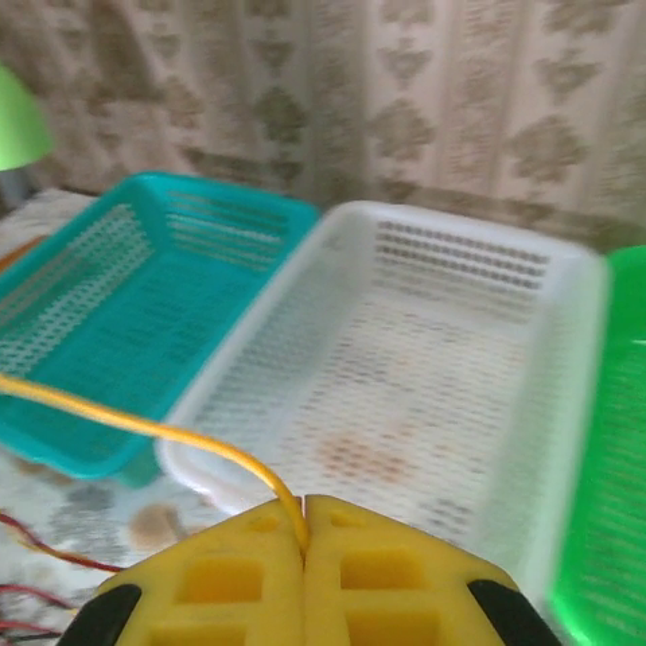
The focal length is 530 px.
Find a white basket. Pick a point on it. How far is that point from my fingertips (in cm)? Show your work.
Where the fingertips would meet: at (302, 522), depth ~ 9.3 cm
White basket: at (409, 369), depth ~ 52.1 cm
Forward = object depth - fingertip depth = 52.1 - 9.3 = 42.8 cm
Right of the fingertips ~ 11.1 cm
Down from the fingertips ~ 1.1 cm
Distance = sqrt(forward**2 + right**2 + down**2) = sqrt(42.8**2 + 11.1**2 + 1.1**2) = 44.2 cm
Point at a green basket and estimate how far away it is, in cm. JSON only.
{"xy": [639, 578], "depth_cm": 37.5}
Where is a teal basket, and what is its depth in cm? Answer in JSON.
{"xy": [111, 315], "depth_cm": 61.7}
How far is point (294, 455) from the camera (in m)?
0.47
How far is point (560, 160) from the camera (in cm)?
49.4
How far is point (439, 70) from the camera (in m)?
0.49
